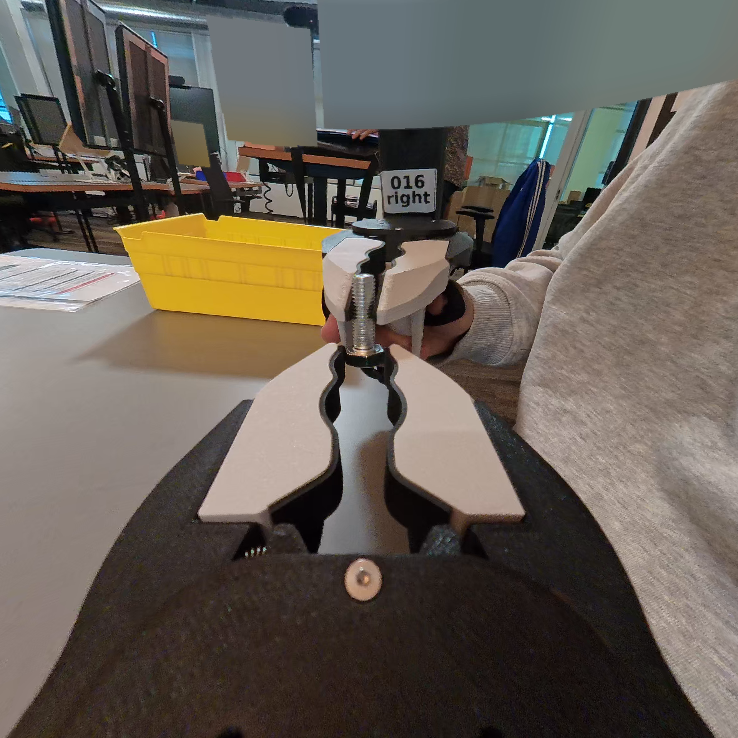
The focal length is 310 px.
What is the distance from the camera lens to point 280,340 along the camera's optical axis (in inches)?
15.20

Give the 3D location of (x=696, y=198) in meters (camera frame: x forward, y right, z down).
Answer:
(0.175, 0.185, -0.096)

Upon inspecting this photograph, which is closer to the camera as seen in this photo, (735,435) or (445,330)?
(735,435)

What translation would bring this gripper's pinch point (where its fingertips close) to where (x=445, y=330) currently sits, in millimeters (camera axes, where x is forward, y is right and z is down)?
(101, 62, -21)

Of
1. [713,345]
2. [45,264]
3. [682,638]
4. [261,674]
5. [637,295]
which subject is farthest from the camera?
[45,264]

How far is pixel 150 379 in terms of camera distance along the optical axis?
29.5cm

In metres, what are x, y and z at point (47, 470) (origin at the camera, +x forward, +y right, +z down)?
(0.202, -0.210, 0.066)

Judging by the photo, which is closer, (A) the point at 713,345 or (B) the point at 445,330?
(A) the point at 713,345

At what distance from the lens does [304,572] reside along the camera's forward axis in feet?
0.17

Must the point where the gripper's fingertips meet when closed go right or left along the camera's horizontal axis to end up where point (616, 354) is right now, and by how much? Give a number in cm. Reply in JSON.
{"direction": "right", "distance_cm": 16.0}

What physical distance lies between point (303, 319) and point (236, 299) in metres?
0.09

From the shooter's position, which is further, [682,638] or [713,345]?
[713,345]

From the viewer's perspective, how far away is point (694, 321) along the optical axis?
0.17 meters

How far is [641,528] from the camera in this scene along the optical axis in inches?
6.19

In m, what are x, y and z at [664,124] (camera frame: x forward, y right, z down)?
(0.611, 0.582, -0.483)

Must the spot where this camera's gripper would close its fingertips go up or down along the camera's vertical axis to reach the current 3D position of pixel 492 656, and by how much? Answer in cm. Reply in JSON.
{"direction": "down", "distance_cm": 4.8}

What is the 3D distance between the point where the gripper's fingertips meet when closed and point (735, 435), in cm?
17.8

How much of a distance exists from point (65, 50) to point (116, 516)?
1.11 m

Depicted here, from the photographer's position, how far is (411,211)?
235mm

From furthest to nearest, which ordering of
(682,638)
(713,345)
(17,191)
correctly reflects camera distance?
(17,191), (713,345), (682,638)

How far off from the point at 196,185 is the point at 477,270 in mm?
3732

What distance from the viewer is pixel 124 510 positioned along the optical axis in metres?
0.18

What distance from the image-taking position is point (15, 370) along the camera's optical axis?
287 millimetres

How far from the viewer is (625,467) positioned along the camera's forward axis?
0.18 meters

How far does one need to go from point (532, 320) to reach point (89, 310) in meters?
0.54

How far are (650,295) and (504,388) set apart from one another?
165.8cm

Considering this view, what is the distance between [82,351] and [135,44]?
4.168 feet
